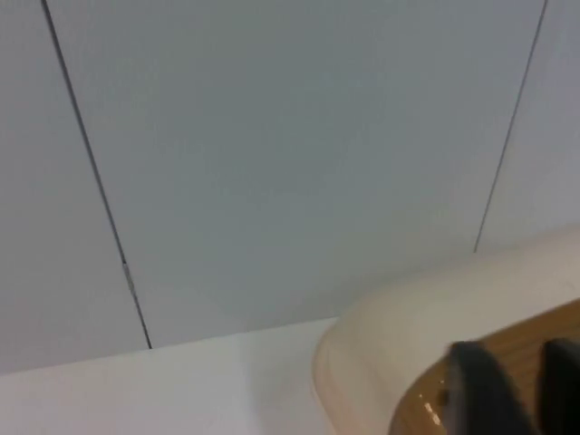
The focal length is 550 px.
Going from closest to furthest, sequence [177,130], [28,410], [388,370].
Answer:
[388,370], [177,130], [28,410]

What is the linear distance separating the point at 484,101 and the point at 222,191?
263mm

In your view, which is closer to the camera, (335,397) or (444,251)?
(335,397)

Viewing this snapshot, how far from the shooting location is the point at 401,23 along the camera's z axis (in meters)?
0.457

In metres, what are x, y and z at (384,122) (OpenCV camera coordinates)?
(0.085, -0.098, 0.521)

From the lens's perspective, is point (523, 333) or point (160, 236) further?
point (160, 236)

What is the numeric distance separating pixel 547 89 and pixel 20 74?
0.459m

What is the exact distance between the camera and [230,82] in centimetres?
45.8

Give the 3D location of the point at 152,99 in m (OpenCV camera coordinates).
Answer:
(-0.114, -0.104, 0.453)

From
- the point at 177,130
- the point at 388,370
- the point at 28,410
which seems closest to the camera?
the point at 388,370

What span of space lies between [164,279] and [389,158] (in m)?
0.267

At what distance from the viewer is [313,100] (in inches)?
19.18

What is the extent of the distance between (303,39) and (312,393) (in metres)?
0.374

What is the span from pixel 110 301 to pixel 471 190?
1.337ft

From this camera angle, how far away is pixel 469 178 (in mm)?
594

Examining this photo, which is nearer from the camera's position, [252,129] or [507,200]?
[252,129]

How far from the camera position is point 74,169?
1.577 ft

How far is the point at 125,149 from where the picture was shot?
1.571ft

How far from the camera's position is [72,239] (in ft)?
1.742

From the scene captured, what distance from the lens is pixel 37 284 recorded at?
560 mm

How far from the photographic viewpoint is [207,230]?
56.2cm

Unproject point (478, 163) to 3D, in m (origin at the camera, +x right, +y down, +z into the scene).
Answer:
(0.193, -0.066, 0.581)

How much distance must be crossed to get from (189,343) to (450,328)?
37.9cm
